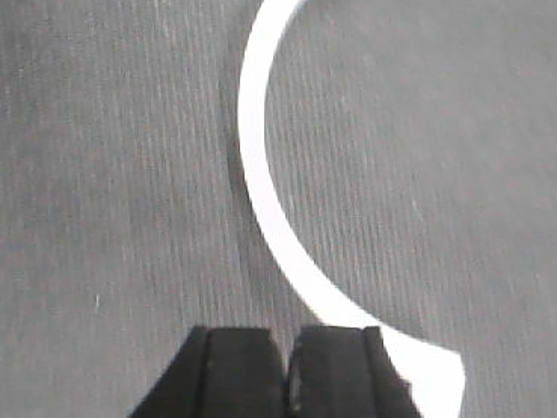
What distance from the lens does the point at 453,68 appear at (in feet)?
0.831

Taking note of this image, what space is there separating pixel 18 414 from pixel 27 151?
8.4 centimetres

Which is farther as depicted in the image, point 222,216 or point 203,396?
point 222,216

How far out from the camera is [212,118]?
0.813 feet

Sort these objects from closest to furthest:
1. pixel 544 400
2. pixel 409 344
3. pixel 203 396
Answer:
pixel 203 396
pixel 409 344
pixel 544 400

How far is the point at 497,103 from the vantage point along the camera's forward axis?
25.4 centimetres

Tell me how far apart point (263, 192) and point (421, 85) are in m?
0.069

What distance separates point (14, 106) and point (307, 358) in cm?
17.9

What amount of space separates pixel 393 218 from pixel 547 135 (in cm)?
6.0

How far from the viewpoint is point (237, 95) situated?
248mm

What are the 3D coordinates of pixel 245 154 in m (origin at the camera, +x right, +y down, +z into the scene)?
(-0.010, -0.017, 0.233)

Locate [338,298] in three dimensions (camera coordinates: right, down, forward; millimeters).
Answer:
(18, 27, 230)

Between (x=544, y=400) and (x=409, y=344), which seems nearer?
(x=409, y=344)

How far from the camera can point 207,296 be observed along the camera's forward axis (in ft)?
0.814

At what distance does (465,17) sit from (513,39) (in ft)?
0.060

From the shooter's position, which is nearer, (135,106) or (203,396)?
(203,396)

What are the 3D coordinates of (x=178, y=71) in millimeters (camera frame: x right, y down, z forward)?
(-33, -46, 247)

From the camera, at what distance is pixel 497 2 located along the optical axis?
0.254 metres

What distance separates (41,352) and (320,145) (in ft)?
0.371

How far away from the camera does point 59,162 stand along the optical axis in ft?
0.802

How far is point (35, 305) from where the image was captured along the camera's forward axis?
24.4 cm

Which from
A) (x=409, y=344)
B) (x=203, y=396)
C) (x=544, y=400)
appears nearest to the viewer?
(x=203, y=396)

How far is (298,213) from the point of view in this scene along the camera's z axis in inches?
9.82
